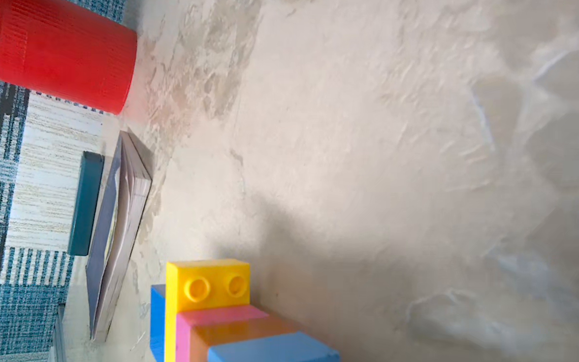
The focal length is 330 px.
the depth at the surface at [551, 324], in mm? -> 78 mm.
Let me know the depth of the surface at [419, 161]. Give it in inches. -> 4.3 in.
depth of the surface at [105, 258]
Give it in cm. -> 33.0 cm.
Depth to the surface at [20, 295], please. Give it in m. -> 0.565 m.
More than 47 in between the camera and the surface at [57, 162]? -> No.
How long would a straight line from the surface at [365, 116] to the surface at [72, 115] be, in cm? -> 59.7 cm.
